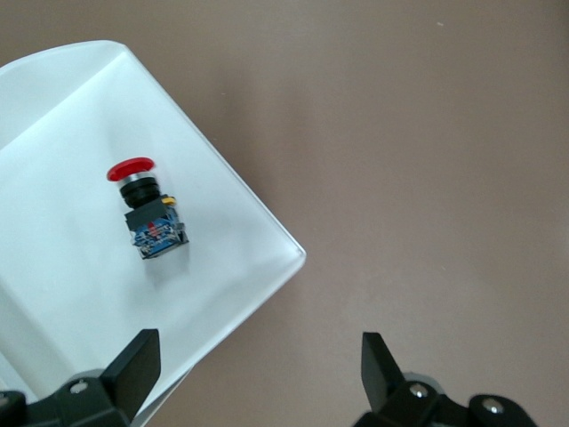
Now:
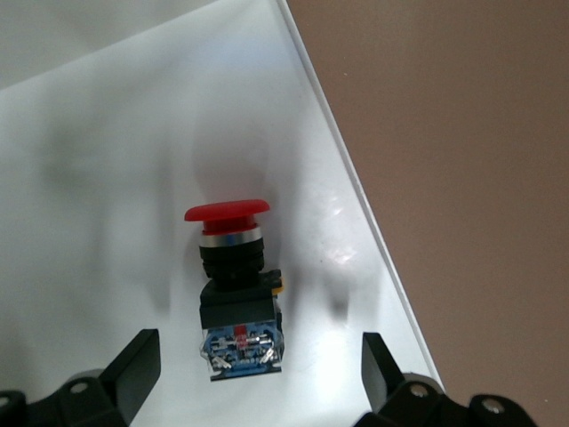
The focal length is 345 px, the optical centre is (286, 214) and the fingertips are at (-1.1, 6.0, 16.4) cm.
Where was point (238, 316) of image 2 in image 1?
[148, 217]
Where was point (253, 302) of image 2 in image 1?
[154, 207]
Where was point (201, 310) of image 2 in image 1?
[127, 221]
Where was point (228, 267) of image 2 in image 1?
[135, 193]
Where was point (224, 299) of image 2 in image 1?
[137, 211]
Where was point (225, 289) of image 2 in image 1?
[137, 206]
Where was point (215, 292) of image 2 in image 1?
[132, 210]
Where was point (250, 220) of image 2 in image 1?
[143, 167]
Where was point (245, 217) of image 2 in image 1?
[140, 167]
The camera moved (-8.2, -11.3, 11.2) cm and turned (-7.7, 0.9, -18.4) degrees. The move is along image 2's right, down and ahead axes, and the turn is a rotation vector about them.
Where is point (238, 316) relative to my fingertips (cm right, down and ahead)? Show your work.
In image 1: (148, 217)
Lens distortion: small
With the camera's turn undone = (148, 217) rotated by (7.7, -0.9, 18.4) degrees = (153, 125)
Shift in y = 125 − 316 = -191 px
Pixels from centre = 125 − 214 = -89 px
Depth = (focal length × move down − pixels from centre × move ahead) ÷ shift = (345 × (-11.3) − (-89) × 11.2) ÷ (-191) = (-3898.5 − (-996.8)) ÷ (-191) = -2901.7 ÷ (-191) = 15.2 cm
Right of the camera = (x − centre x) × depth ÷ focal length = (238 − 286) × 15.2 ÷ 345 = -2.1 cm
Down from the camera = (y − centre y) × depth ÷ focal length = (316 − 214) × 15.2 ÷ 345 = 4.5 cm
From the fingertips = (right, down, depth) − fingertips = (-2.1, 4.5, 15.2) − (-1.1, 6.0, 16.4) = (-1.0, -1.5, -1.2) cm
Between the fingers? maybe
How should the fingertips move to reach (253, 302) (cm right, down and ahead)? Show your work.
In image 1: (154, 207)
Lens distortion: small
With the camera's turn undone = (154, 207) rotated by (7.7, -0.9, 18.4) degrees = (162, 117)
Shift in y = 117 − 302 = -185 px
Pixels from centre = 117 − 214 = -97 px
Depth = (focal length × move down − pixels from centre × move ahead) ÷ shift = (345 × (-11.3) − (-97) × 11.2) ÷ (-185) = (-3898.5 − (-1086.4)) ÷ (-185) = -2812.1 ÷ (-185) = 15.2 cm
Right of the camera = (x − centre x) × depth ÷ focal length = (253 − 286) × 15.2 ÷ 345 = -1.5 cm
Down from the camera = (y − centre y) × depth ÷ focal length = (302 − 214) × 15.2 ÷ 345 = 3.9 cm
From the fingertips = (right, down, depth) − fingertips = (-1.5, 3.9, 15.2) − (-1.1, 6.0, 16.4) = (-0.4, -2.1, -1.2) cm
Between the fingers? no
